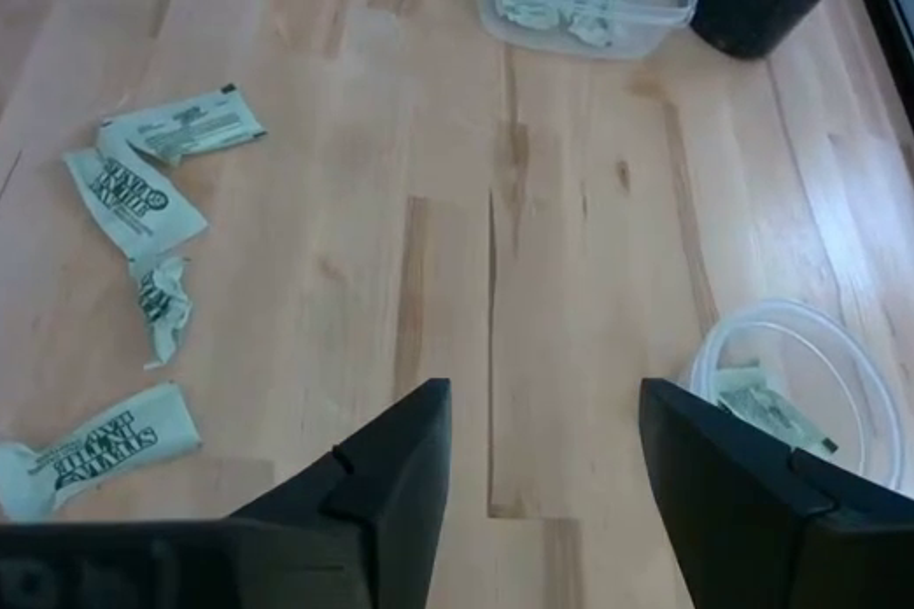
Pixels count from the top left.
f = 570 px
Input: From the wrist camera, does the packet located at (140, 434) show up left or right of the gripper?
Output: left
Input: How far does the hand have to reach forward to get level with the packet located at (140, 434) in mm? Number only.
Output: 84
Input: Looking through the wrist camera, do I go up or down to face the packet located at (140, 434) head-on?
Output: down
